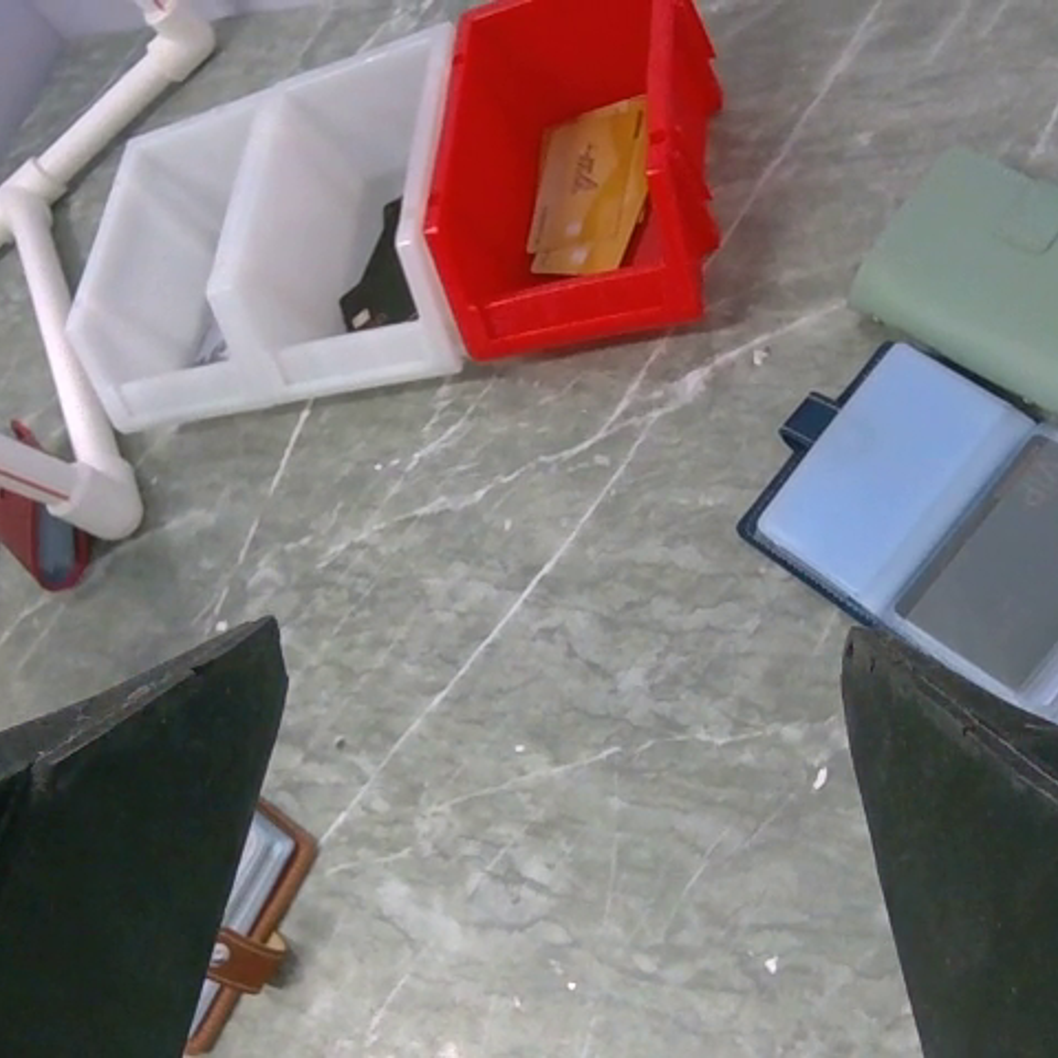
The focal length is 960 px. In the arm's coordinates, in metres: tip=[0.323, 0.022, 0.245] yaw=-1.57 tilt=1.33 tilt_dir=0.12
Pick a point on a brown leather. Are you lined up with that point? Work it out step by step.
Brown leather: at (263, 937)
Spot straight below the gripper: (858, 826)
Offset right in the image ≈ -0.266 m
Offset up in the image ≈ -0.035 m
Image right, in the arm's axes = (cos(yaw), sin(yaw)) = (cos(-1.57), sin(-1.57)) = (0.001, -1.000)
Image up, in the arm's axes = (-sin(yaw), cos(yaw)) = (1.000, 0.001)
Move = offset right × image right + offset up × image up = -0.266 × (0.001, -1.000) + (-0.035) × (1.000, 0.001) = (-0.035, 0.266) m
New position = tip + move = (0.323, 0.022) + (-0.035, 0.266) = (0.288, 0.288) m
Distance to move = √((-0.035)² + 0.266²) = 0.268 m
Lined up (within 0.02 m)? 0.268 ≥ 0.02, so no
